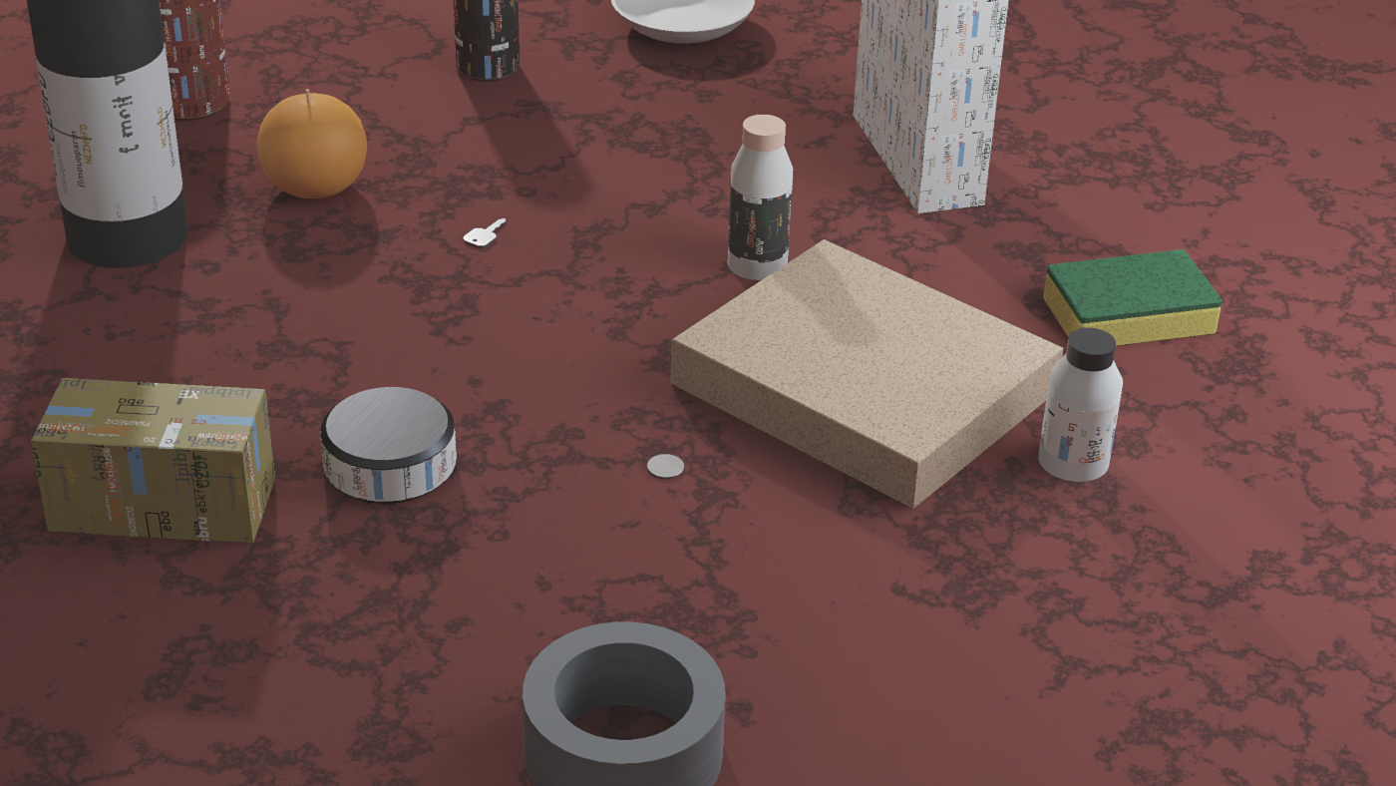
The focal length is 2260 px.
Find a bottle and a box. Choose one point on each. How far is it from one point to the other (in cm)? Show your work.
Bottle: pixel (760, 199), depth ~ 160.6 cm
Box: pixel (155, 460), depth ~ 135.9 cm
Difference across the image ~ 41.1 cm
Depth difference = 160.6 - 135.9 = 24.7 cm
Straight-line distance = sqrt(difference across the image**2 + depth difference**2) = sqrt(41.1**2 + 24.7**2) = 48.0 cm
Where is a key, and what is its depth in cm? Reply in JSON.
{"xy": [483, 235], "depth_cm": 168.0}
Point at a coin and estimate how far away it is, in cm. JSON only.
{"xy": [665, 466], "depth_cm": 146.4}
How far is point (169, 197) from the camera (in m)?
1.631
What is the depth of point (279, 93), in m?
1.852
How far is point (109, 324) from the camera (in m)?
1.580
